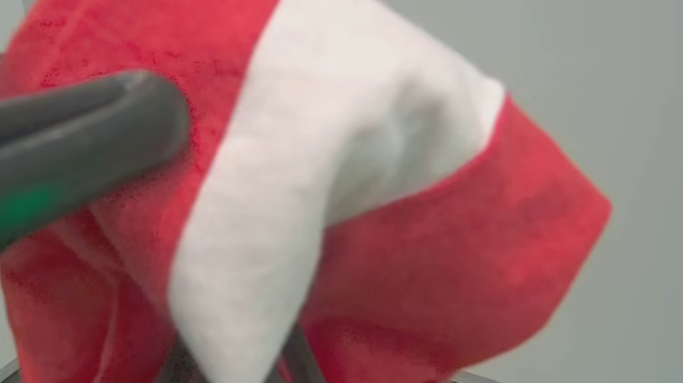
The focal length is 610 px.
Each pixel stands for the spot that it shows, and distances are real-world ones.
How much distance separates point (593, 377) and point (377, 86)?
0.659 metres

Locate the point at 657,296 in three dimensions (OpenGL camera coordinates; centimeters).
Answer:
(28.4, -9.8, -60.9)

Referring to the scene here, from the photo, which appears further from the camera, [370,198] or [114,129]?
[370,198]

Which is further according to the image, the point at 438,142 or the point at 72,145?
the point at 438,142

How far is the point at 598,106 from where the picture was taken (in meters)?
0.569

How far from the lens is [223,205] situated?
0.083m

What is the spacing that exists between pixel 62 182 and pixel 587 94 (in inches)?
22.01

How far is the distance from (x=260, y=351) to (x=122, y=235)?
0.026m

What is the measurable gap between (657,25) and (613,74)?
0.046 metres

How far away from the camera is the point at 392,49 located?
0.304ft

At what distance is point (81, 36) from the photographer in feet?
0.284

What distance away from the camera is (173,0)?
3.50 inches

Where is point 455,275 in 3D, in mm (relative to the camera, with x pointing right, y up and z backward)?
(18, -14, -105)

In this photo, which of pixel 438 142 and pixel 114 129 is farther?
pixel 438 142

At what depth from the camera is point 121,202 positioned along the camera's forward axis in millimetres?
84

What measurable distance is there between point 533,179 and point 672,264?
0.556 meters

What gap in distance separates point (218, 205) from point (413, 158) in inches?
1.20

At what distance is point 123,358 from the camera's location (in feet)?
0.327

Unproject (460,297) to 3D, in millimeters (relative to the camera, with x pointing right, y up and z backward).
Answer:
(20, -18, -108)

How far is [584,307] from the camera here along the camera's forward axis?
636 mm

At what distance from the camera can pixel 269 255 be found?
3.29 inches
